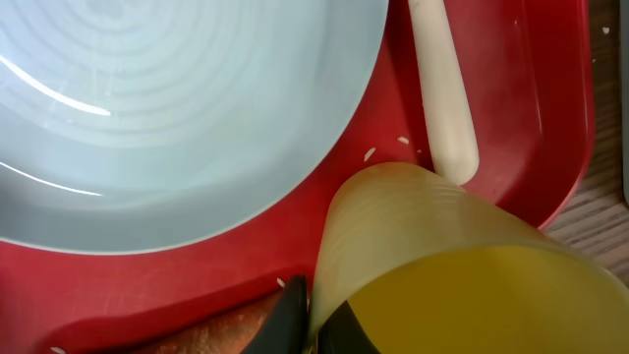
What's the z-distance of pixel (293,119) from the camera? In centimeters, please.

About 13.2 cm.

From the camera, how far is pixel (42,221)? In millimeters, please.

It's about 127 mm away.

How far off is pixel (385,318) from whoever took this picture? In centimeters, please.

Approximately 12.4 cm.

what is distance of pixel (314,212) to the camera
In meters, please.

Estimated at 0.147 m.

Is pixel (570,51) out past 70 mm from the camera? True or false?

True.

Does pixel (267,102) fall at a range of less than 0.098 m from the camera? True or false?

False.

